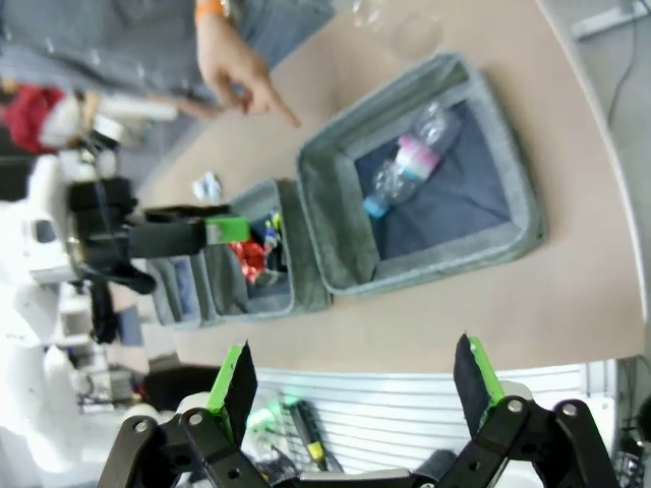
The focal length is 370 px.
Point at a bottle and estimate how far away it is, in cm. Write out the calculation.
Position in the image: (434, 129)
Edge pixels: (396, 153), (428, 177)
Size in the image = sqrt((428 - 396)^2 + (177 - 153)^2) = 40 px
Physical size ≈ 4.8 cm
Depth = focal length * physical size / size in the image = 370 * 4.8 / 40 = 44.4 cm
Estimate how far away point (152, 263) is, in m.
1.020
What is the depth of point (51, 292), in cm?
32.4
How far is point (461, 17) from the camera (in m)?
0.407
